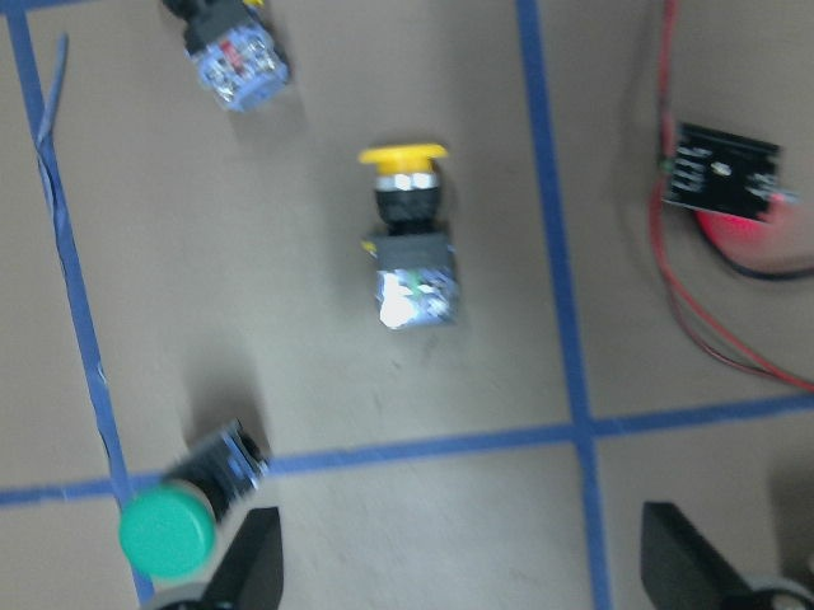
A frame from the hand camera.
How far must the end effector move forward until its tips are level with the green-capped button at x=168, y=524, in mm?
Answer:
The green-capped button at x=168, y=524: 64 mm.
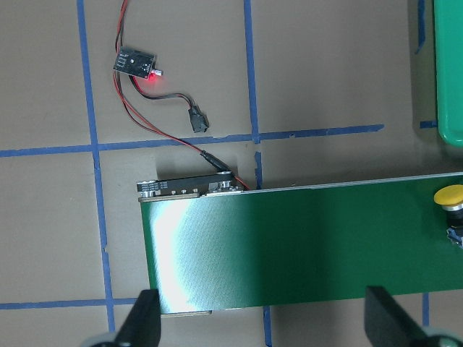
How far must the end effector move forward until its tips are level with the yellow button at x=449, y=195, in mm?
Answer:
The yellow button at x=449, y=195: 255 mm.
